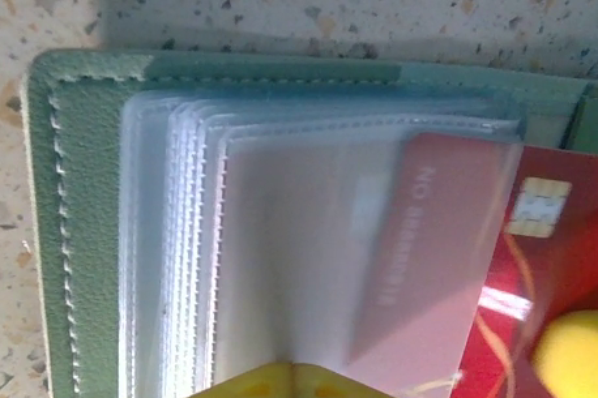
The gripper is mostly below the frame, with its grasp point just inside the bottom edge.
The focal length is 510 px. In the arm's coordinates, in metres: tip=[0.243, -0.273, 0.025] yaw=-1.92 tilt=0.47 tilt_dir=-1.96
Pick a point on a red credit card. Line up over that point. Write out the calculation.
Red credit card: pixel (579, 232)
Where the gripper would land: (259, 341)
Error right in the image ≈ 0.053 m
Error up in the image ≈ 0.026 m
Image right, in the arm's axes = (cos(yaw), sin(yaw)) = (cos(-1.92), sin(-1.92)) = (-0.342, -0.940)
Image up, in the arm's axes = (-sin(yaw), cos(yaw)) = (0.940, -0.342)
Move = error right × image right + error up × image up = 0.053 × (-0.342, -0.940) + 0.026 × (0.940, -0.342) = (0.006, -0.059) m
Target = tip + move = (0.243, -0.273) + (0.006, -0.059) = (0.249, -0.332) m
Length of the move = √(0.006² + (-0.059)²) = 0.059 m
Lined up before the move (within 0.02 m)? 0.059 ≥ 0.02, so no
